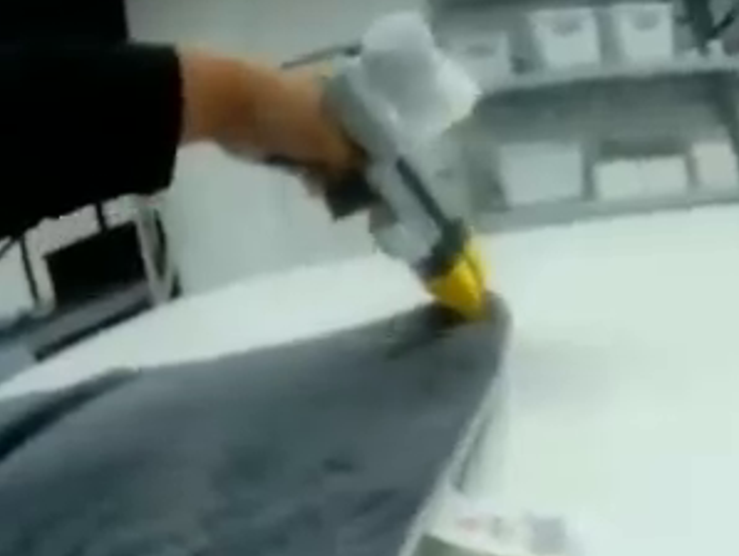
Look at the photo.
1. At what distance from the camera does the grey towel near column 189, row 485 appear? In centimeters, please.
I'd say 21.2 cm.
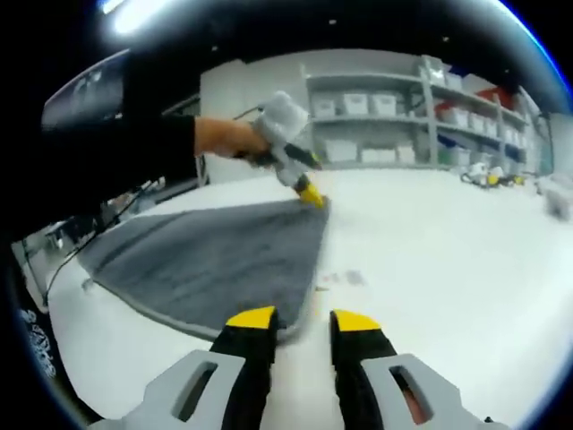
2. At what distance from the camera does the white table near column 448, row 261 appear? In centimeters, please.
I'd say 15.3 cm.
